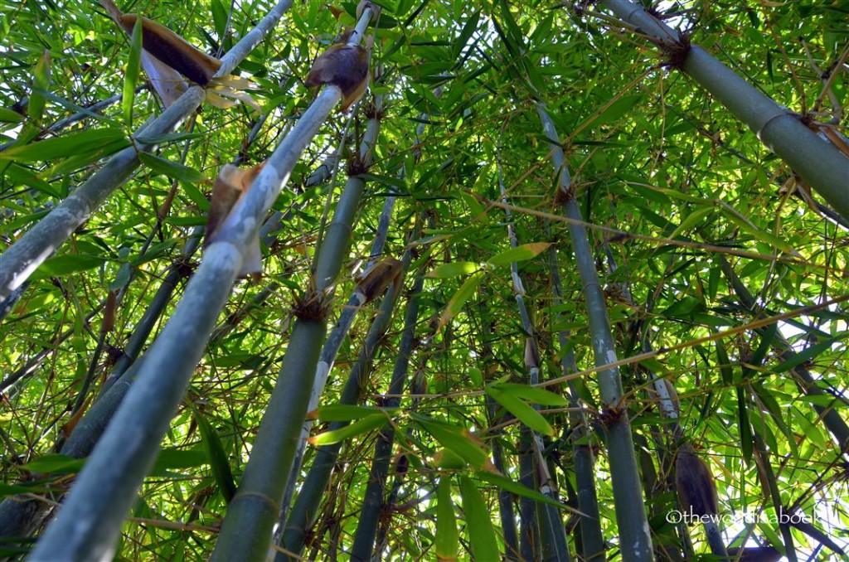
- is the green leaf at (132,72) thinner than 0.04 metres across
Return a boolean.
- true
- Give me the range from the camera to the green leaf at (132,72).
- 1.32 metres
- How far is the brown leaf sheath at (173,50) away from the green leaf at (132,72)?
- 0.09 metres
- What's the camera's distance to the brown leaf sheath at (173,50)?
- 1.39 metres
